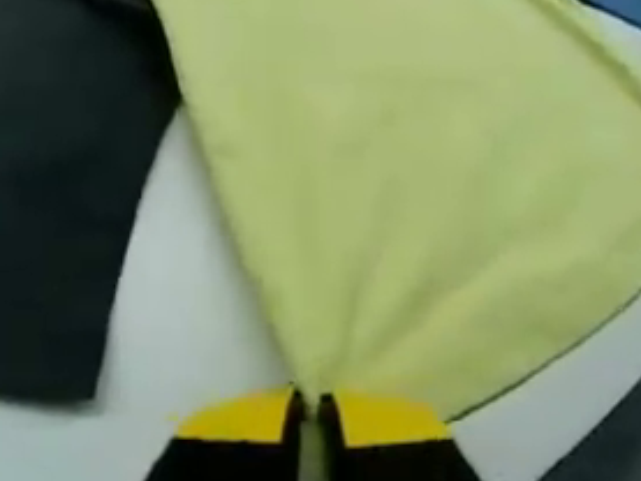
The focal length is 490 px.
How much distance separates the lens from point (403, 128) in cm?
20.0

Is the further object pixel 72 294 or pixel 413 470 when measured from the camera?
pixel 72 294

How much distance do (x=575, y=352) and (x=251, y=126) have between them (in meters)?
0.158

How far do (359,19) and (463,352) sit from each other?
16.6cm

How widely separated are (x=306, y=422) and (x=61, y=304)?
0.079m

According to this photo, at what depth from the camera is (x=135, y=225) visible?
5.92 inches

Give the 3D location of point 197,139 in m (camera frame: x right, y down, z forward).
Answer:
(-0.045, -0.036, 0.171)

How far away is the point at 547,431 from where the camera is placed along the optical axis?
158 millimetres

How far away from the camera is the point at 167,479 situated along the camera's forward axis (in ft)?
0.257

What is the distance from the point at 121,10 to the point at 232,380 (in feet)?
0.540

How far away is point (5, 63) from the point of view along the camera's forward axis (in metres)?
0.159

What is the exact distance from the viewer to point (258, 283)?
15.2 centimetres

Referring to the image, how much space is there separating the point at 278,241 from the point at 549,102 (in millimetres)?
189

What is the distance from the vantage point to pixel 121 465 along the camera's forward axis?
0.377 ft

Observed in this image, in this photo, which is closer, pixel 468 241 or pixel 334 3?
pixel 468 241

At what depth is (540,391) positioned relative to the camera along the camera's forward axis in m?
0.166

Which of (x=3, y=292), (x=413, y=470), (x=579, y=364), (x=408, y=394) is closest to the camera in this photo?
(x=413, y=470)

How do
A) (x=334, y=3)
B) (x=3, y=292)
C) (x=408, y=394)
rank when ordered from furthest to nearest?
1. (x=334, y=3)
2. (x=408, y=394)
3. (x=3, y=292)

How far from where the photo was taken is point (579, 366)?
0.176 metres

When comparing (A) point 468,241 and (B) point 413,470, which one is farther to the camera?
(A) point 468,241

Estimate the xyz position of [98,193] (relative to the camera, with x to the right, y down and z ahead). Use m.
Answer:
(-0.074, -0.015, 0.150)

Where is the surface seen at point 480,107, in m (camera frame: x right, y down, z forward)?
(0.079, -0.064, 0.224)

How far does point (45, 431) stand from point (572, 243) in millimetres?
216
